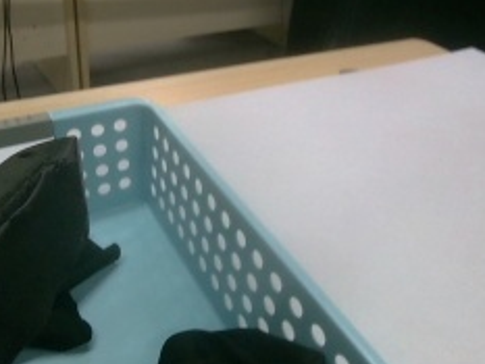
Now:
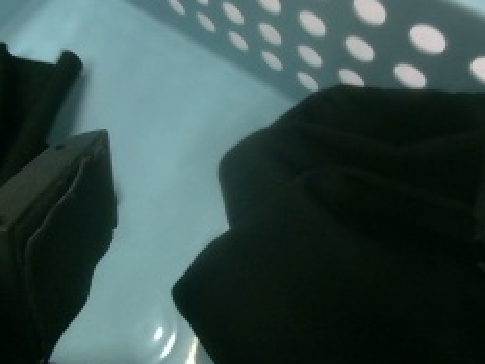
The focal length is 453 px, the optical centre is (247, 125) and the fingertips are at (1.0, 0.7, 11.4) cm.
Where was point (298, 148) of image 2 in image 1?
[212, 347]
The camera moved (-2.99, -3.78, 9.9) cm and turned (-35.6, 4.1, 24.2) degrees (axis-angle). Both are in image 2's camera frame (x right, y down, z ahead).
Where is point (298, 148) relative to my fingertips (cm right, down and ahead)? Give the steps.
Same point in image 1: (212, 347)
Lens distortion: small
Corrected for the turn = (212, 347) rotated by (35.6, -4.1, -24.2) degrees = (213, 59)
Parallax in y = 59 - 148 = -89 px
Pixels from centre = 59 - 125 = -66 px
Depth = (focal length * move down - pixels from centre * move ahead) / parallax = (453 * (-3.78) - (-66) * 9.9) / (-89) = (-1712.34 - (-653.4)) / (-89) = -1058.94 / (-89) = 11.9 cm
Right of the camera = (x - centre x) * depth / focal length = (298 - 247) * 11.9 / 453 = 1.3 cm
Down from the camera = (y - centre y) * depth / focal length = (148 - 125) * 11.9 / 453 = 0.6 cm
Offset = (right, down, depth) - fingertips = (1.3, 0.6, 11.9) - (1.0, 0.7, 11.4) = (0.3, -0.1, 0.5) cm
Between the fingers? maybe
